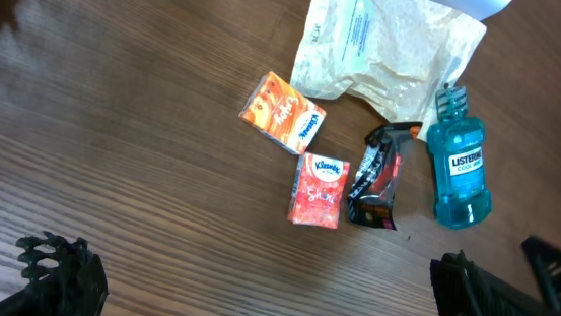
Please tell me the depth of the surface at (133,72) as seen from the camera. Answer in a sentence.
In camera coordinates, the surface at (133,72) has a depth of 29.9cm.

Any idea how far the surface at (346,137) is from the surface at (305,242)? Answer in a sentence.
The estimated distance from the surface at (305,242) to the surface at (346,137) is 12.8cm.

What's the camera depth reading for the surface at (346,137)? Tell me briefly.
The surface at (346,137) appears at a camera distance of 38.4cm.

Tell me the distance from the camera to the surface at (97,20). Tell me briefly.
Measured from the camera, the surface at (97,20) is 28.6cm away.

Along the viewing direction, how far away is the surface at (437,145)? Answer in a sentence.
The z-distance from the camera to the surface at (437,145) is 40.5cm.

Find the depth of the surface at (399,239). Tell me briefly.
Measured from the camera, the surface at (399,239) is 42.2cm away.

